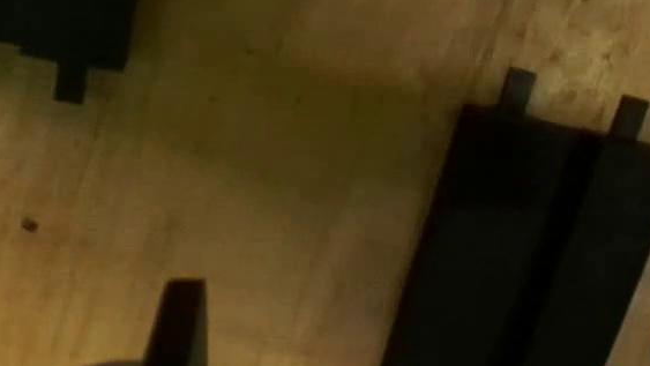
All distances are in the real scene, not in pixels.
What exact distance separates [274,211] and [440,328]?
2.42 inches

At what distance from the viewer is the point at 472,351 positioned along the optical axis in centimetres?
26.0

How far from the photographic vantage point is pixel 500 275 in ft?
0.83

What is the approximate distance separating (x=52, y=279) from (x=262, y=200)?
0.07 meters

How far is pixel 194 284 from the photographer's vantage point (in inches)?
5.77

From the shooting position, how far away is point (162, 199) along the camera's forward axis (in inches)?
9.76

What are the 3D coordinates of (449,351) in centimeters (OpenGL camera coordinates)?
(3.8, -5.1, -26.0)

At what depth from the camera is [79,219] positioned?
0.811ft

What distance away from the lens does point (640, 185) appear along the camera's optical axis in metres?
0.25

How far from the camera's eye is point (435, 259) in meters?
0.25

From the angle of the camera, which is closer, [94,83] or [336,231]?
[94,83]

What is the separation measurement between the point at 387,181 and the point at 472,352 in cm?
5.9

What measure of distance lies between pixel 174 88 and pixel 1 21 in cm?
5.0

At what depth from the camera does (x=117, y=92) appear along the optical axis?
23.8 cm

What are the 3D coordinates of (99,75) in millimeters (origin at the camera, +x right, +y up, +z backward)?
(-64, 30, -236)

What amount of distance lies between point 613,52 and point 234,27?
109mm

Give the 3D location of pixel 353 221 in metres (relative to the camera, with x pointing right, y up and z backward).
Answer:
(0.008, -0.012, -0.256)

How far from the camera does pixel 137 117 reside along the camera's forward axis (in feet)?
0.79

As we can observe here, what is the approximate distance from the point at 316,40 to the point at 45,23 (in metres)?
0.07
